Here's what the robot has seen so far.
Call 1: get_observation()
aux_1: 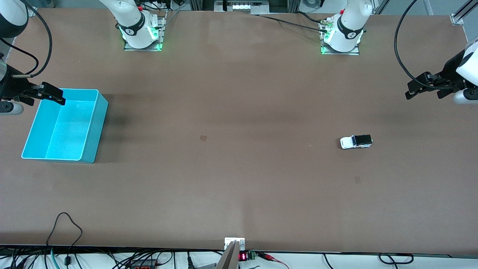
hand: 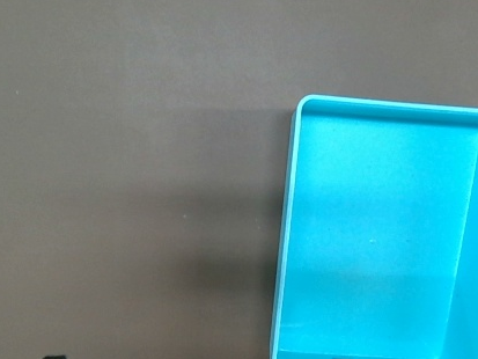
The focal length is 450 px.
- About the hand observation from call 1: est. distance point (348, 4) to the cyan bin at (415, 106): 158 millimeters.
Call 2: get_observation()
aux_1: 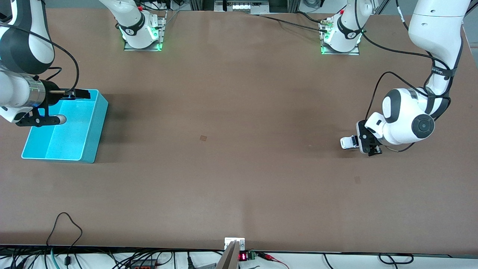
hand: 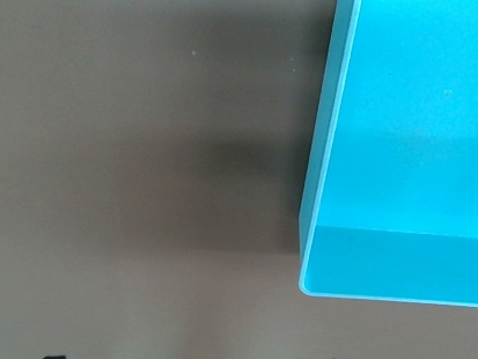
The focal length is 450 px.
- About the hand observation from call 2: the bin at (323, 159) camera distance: 334 millimeters.
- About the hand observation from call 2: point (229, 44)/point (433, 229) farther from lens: Point (433, 229).
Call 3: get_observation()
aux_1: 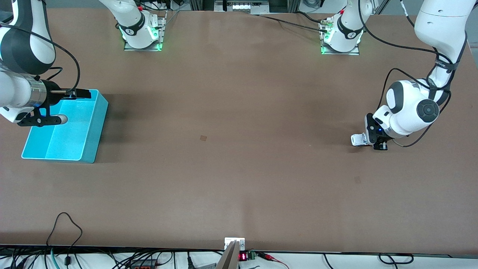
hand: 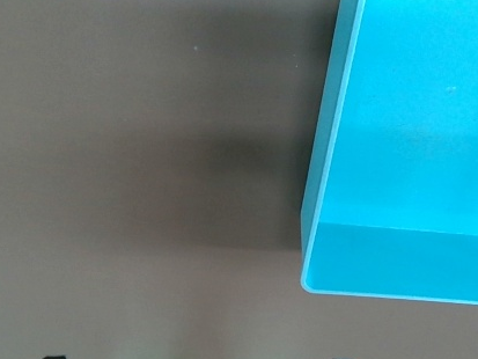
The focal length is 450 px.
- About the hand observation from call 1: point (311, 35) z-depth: 508 millimeters.
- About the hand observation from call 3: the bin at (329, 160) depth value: 333 millimeters.
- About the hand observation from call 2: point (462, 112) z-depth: 414 millimeters.
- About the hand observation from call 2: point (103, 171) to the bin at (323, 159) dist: 227 millimeters.
